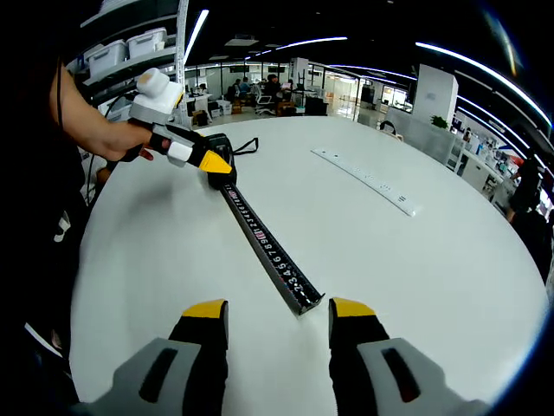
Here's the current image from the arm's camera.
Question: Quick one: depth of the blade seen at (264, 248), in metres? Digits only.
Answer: 0.198

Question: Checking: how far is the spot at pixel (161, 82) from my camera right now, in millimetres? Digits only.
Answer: 150

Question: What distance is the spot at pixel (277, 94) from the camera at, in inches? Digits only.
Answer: 158.9

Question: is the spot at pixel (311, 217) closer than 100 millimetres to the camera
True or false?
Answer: false

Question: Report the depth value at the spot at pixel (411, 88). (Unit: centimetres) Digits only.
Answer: 323.4

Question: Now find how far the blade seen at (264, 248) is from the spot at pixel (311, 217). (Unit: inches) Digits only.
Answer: 3.5

